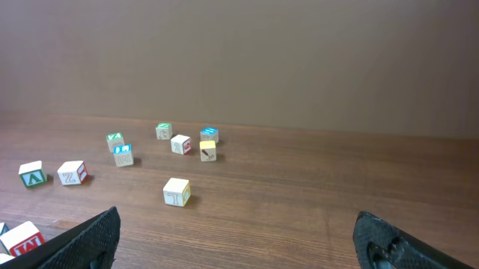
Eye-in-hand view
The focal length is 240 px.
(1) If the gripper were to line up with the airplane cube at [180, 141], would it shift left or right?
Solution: left
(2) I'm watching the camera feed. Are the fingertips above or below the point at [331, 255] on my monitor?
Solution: above
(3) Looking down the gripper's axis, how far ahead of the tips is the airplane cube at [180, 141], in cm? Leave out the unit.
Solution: 37.5
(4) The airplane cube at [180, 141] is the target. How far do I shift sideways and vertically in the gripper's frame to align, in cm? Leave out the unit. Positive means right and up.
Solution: (-11.9, -15.1)
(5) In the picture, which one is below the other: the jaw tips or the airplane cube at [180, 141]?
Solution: the jaw tips
